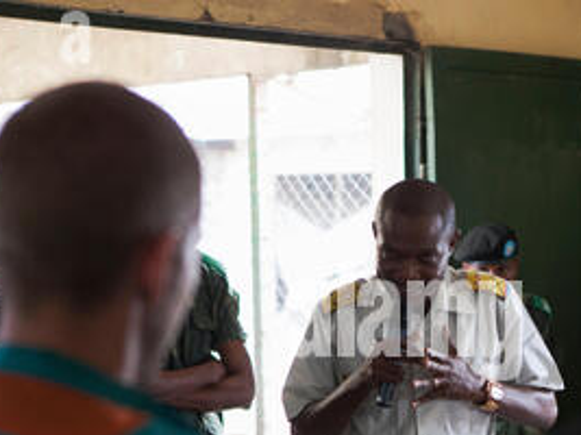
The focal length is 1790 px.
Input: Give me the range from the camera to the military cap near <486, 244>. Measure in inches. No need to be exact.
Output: 191 in
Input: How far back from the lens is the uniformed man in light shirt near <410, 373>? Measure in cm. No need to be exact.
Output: 378 cm
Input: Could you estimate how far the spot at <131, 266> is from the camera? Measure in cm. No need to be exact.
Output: 253 cm
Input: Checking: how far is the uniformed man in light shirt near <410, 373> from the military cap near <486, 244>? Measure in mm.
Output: 1136 mm
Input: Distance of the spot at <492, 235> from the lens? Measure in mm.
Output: 4852 mm
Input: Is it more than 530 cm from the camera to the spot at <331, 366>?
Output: no
